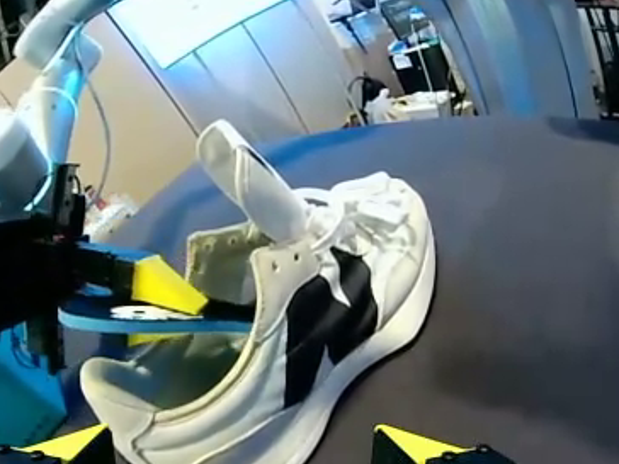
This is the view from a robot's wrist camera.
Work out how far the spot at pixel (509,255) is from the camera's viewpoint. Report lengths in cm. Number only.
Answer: 24.9
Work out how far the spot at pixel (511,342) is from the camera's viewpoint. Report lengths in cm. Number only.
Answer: 19.2
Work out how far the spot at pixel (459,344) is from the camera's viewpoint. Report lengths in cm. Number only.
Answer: 21.0
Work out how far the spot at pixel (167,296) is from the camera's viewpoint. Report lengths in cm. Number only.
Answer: 16.3
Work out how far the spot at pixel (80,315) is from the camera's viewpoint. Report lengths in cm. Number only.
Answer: 13.7
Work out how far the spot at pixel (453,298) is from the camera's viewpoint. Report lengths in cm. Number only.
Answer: 24.4
